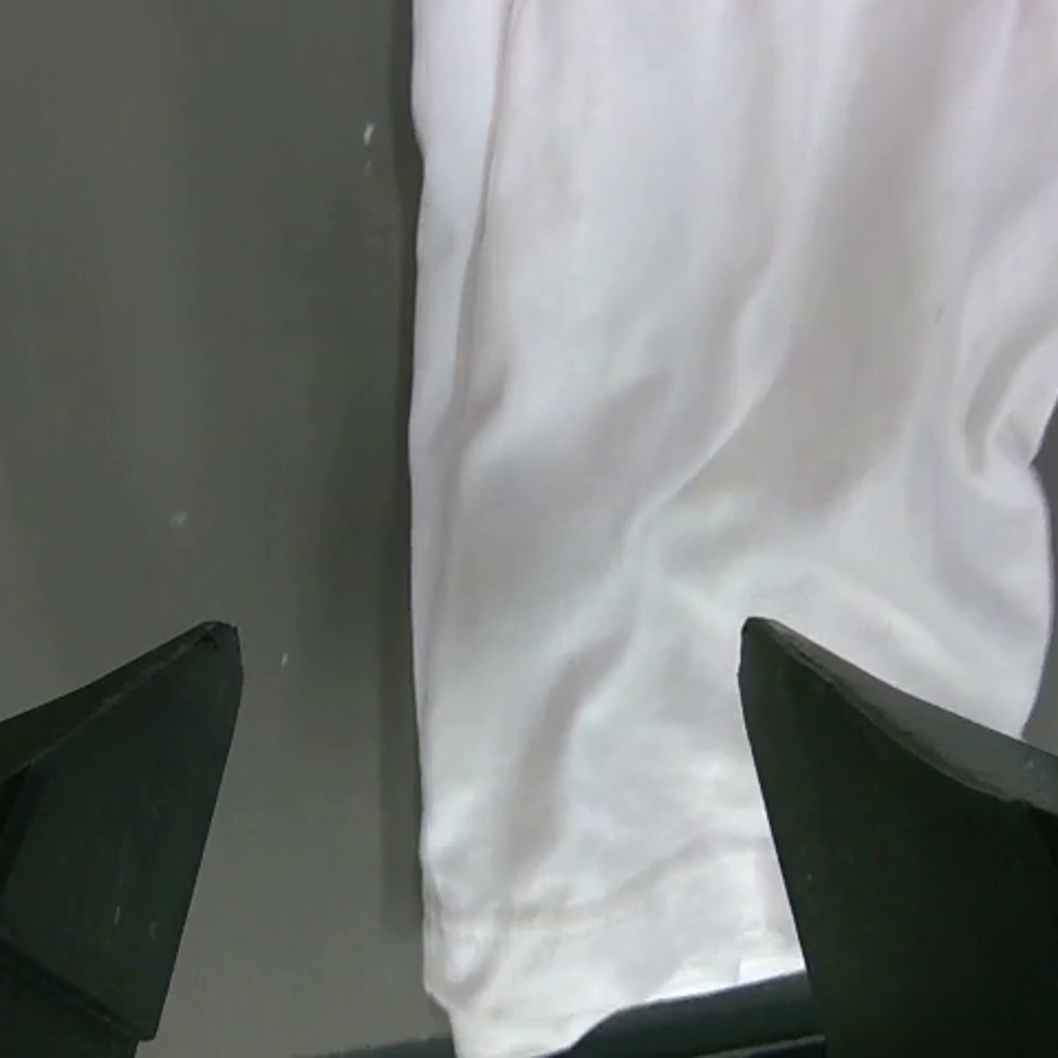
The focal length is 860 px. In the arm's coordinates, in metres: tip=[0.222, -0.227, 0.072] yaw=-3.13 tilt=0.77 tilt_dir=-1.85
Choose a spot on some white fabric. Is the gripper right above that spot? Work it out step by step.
White fabric: pixel (757, 252)
Where the gripper would land: (438, 590)
Gap right in the picture ~ 0.069 m
Gap up in the picture ~ 0.072 m
Picture right, in the arm's axes = (cos(yaw), sin(yaw)) = (cos(-3.13), sin(-3.13)) = (-1.000, -0.012)
Picture up, in the arm's axes = (-sin(yaw), cos(yaw)) = (0.012, -1.000)
Move = gap right * picture right + gap up * picture up = 0.069 * (-1.000, -0.012) + 0.072 * (0.012, -1.000) = (-0.068, -0.073) m
New position = tip + move = (0.222, -0.227) + (-0.068, -0.073) = (0.154, -0.300) m
Distance to move = sqrt((-0.068)**2 + (-0.073)**2) = 0.100 m
Lined up (within 0.02 m)? 0.100 >= 0.02, so no
